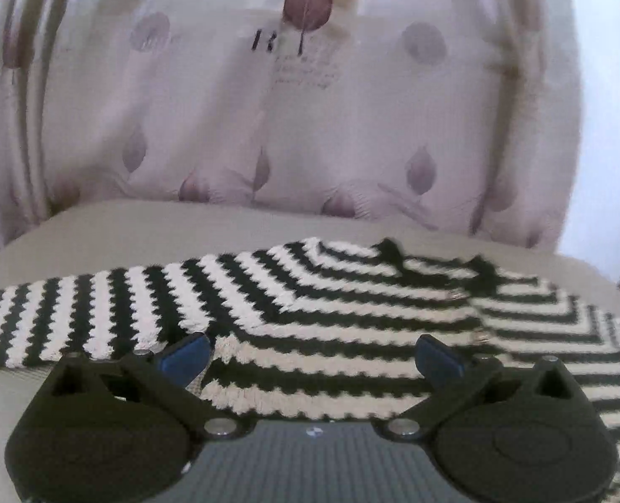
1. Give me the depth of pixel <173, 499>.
3.6 cm
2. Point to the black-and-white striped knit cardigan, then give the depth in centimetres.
<359, 316>, 27.9 cm
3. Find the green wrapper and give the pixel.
no green wrapper visible
